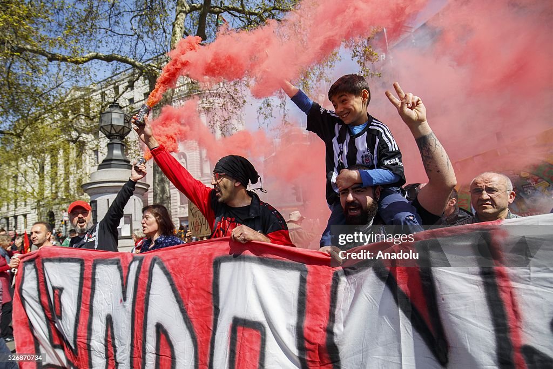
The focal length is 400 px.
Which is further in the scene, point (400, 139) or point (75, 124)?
point (75, 124)

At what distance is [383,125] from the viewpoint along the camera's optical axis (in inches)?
101

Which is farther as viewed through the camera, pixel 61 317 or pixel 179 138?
pixel 179 138

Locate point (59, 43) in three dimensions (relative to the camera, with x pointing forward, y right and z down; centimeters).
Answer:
(1077, -591, -383)

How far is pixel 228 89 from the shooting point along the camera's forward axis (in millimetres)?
9875

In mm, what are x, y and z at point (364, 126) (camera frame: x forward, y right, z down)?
(2566, 568, -377)

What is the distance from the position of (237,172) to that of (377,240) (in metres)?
1.24

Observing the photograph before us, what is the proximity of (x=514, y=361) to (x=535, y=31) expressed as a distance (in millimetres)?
4272

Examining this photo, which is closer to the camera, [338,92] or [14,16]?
[338,92]

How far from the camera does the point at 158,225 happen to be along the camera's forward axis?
12.1ft

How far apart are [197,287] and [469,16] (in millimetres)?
4678

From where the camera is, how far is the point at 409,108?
2.12 m

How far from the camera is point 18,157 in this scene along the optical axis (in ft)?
58.3

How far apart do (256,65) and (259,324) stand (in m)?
2.53

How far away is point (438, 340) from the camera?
1722 millimetres

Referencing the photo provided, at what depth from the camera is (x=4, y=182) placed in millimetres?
29047

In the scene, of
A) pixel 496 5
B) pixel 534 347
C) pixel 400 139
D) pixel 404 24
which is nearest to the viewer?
pixel 534 347

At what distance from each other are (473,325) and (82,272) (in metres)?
2.62

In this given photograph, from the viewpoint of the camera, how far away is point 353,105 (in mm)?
2527

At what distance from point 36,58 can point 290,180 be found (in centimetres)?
876

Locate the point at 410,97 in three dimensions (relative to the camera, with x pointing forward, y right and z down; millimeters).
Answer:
(2115, 713, -464)

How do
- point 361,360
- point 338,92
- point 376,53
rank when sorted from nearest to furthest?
point 361,360, point 338,92, point 376,53

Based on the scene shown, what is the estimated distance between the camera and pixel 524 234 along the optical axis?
1622 mm
